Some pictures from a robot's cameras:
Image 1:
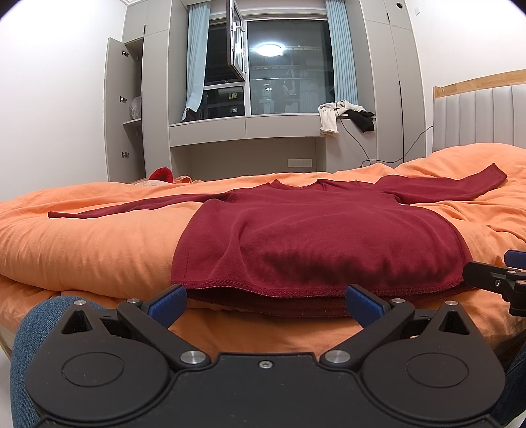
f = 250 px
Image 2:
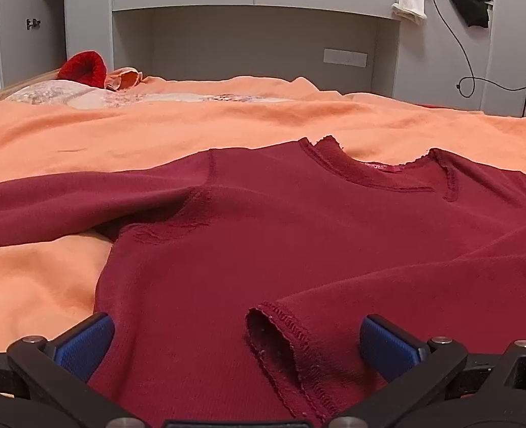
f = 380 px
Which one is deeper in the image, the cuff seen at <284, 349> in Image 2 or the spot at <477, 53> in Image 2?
the spot at <477, 53> in Image 2
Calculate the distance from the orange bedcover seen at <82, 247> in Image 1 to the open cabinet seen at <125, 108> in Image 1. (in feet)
approximately 7.8 feet
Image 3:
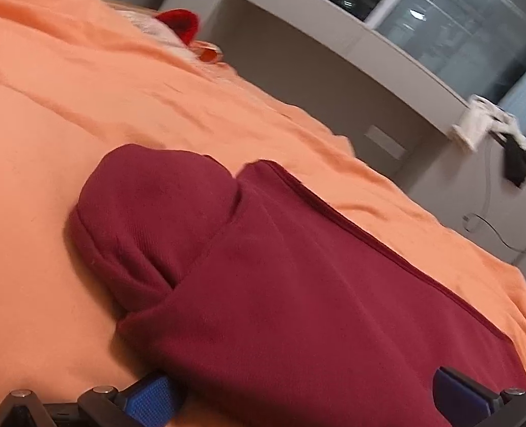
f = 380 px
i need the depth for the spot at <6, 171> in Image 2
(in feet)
approximately 1.2 feet
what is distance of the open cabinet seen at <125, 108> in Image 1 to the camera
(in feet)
approximately 6.4 feet
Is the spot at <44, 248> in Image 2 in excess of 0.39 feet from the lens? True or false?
true
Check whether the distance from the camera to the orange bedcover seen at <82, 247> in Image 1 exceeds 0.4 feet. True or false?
true
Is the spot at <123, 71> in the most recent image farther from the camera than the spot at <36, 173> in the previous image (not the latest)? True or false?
true
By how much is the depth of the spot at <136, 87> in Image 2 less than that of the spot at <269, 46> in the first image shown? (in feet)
3.9 feet
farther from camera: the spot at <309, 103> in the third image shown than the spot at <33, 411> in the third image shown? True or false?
true
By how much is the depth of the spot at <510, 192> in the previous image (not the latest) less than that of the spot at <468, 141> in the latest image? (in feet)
4.1 feet
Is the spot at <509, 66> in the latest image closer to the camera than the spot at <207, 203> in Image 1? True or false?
false
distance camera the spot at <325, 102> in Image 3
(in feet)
approximately 7.6 feet
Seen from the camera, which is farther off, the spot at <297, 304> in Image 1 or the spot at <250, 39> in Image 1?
the spot at <250, 39> in Image 1
